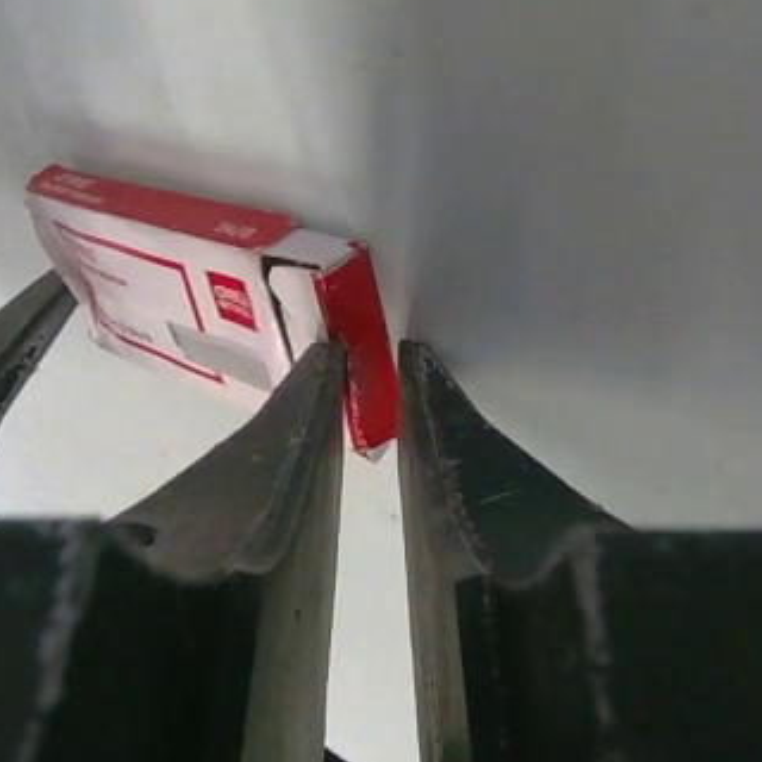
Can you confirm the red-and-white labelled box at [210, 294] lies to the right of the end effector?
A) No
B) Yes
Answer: A)
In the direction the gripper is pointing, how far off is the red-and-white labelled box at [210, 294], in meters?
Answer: 0.010 meters
